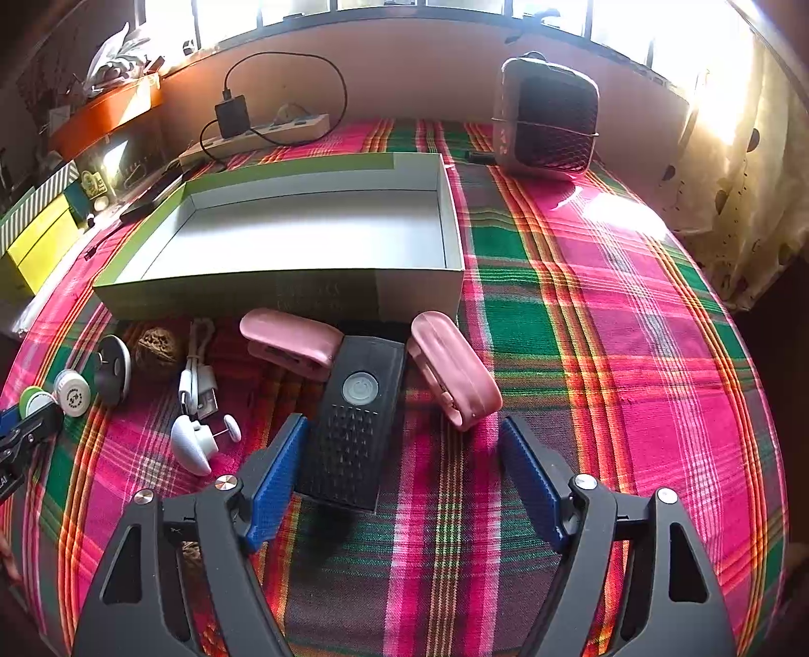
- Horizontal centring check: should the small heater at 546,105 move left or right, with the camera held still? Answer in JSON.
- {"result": "left"}
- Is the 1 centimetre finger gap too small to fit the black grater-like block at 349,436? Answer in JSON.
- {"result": true}
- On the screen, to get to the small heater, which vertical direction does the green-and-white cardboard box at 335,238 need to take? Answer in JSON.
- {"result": "up"}
